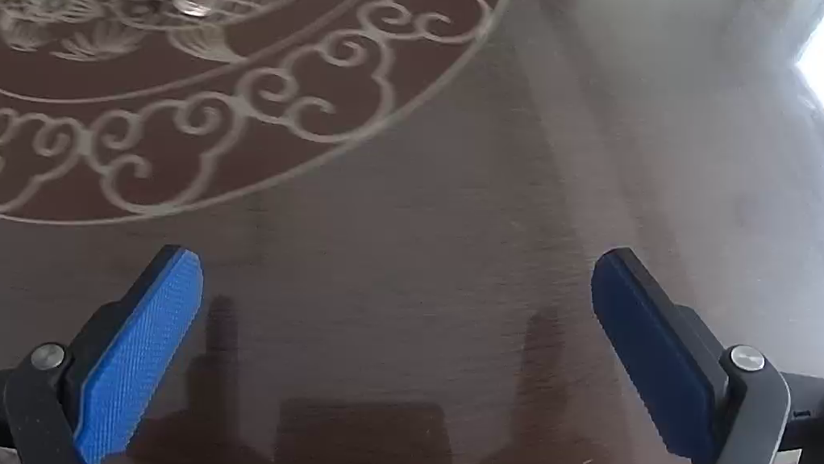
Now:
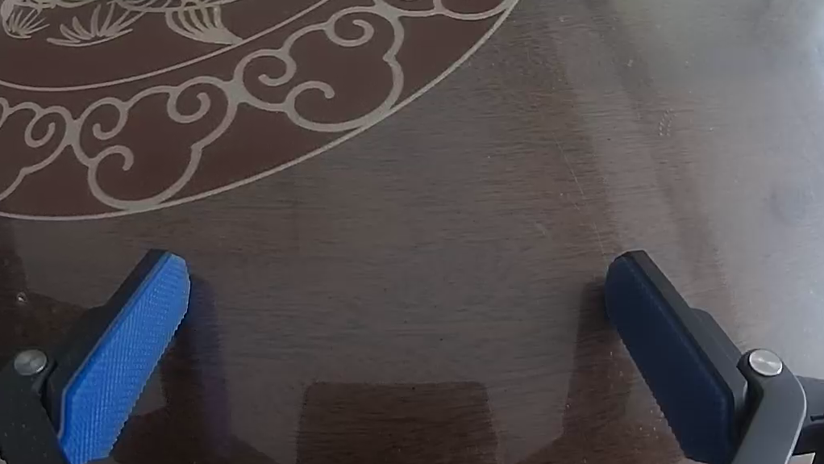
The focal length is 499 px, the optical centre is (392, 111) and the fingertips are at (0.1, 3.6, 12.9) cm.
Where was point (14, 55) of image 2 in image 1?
[18, 67]
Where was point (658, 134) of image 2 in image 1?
[619, 144]
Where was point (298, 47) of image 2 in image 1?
[296, 66]
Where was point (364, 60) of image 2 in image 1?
[357, 78]
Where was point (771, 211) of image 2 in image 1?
[728, 211]
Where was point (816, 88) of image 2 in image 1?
[772, 102]
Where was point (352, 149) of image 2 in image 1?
[349, 158]
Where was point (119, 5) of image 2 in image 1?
[122, 22]
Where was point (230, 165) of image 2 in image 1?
[239, 172]
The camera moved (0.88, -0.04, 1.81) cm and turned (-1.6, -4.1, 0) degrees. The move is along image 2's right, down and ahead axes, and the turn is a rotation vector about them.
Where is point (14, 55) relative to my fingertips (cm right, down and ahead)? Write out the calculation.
Same point in image 1: (18, 67)
Lens distortion: too large to triangulate
Depth ≈ 16.5 cm
Right of the camera ≈ -16.0 cm
Down from the camera ≈ -2.4 cm
From the fingertips = (right, down, depth) - fingertips = (-16.0, -2.4, 16.5) - (0.1, 3.6, 12.9) = (-16.1, -6.0, 3.6) cm
Would closing now pinch that exact spot? no
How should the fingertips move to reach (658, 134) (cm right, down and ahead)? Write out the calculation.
Same point in image 1: (619, 144)
Lens distortion: too large to triangulate
Depth ≈ 14.0 cm
Right of the camera ≈ 8.3 cm
Down from the camera ≈ 0.7 cm
From the fingertips = (right, down, depth) - fingertips = (8.3, 0.7, 14.0) - (0.1, 3.6, 12.9) = (8.2, -2.9, 1.1) cm
Would closing now pinch that exact spot? no
